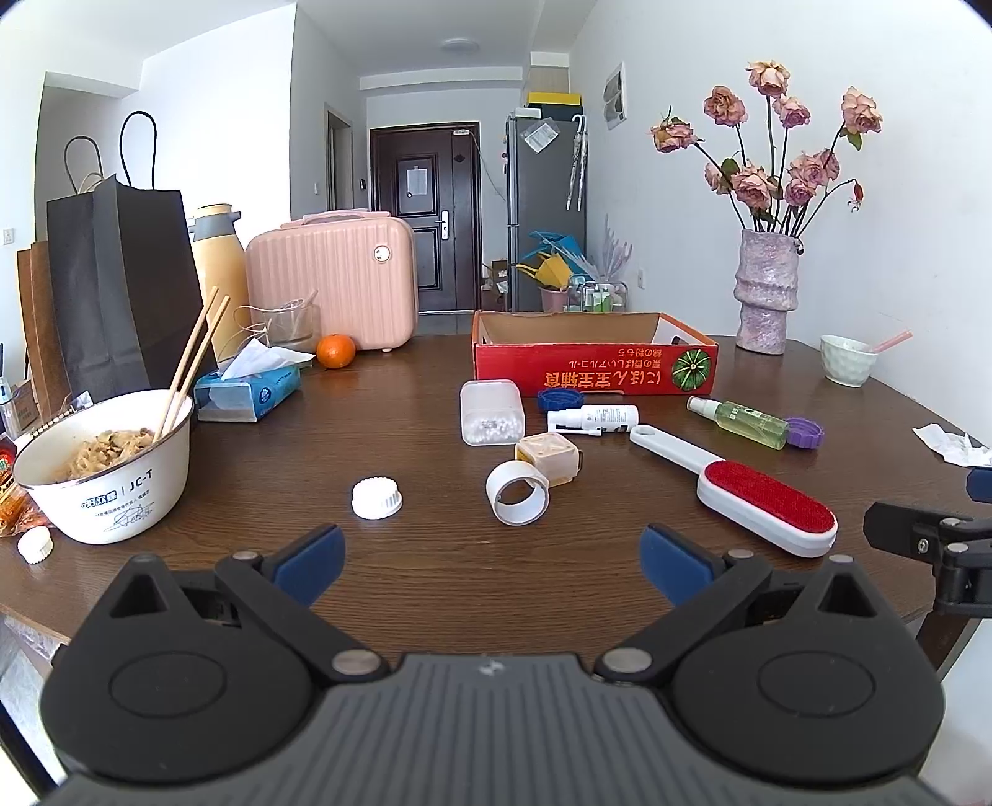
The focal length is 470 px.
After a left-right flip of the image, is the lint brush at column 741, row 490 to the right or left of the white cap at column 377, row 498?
left

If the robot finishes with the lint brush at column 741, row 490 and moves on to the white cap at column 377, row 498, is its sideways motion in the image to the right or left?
left

